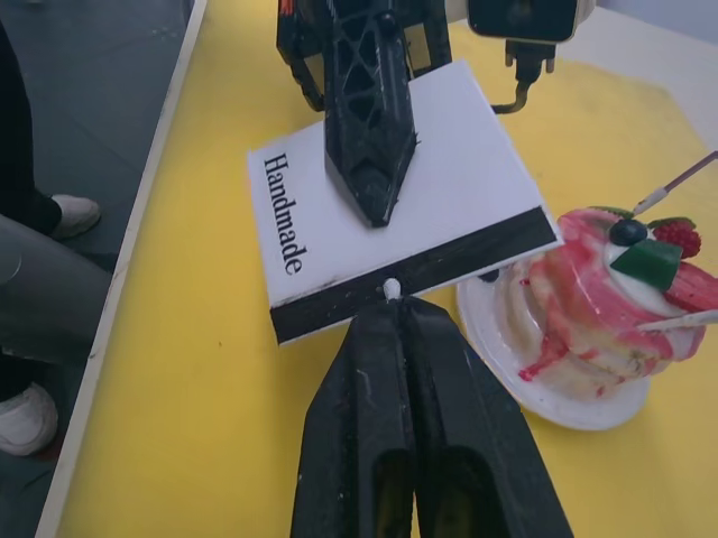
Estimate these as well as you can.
Q: please estimate depth for pixel column 405, row 183
No need to be exact.
A: 5in
Q: Estimate the distance from the camera to the match at column 389, row 289. No need to be exact.
A: 4in
Q: Depth of pixel column 588, row 370 from the viewer? No need to be exact.
A: 8in
Q: For this image, determine the depth of pixel column 311, row 38. No need to be exact.
A: 6in
Q: How much is the distance from pixel column 641, row 287 to the match at column 389, row 289? No need to be exact.
A: 5in
Q: What's the distance to pixel column 247, row 390 from the camera position? No need to be exact.
A: 8in
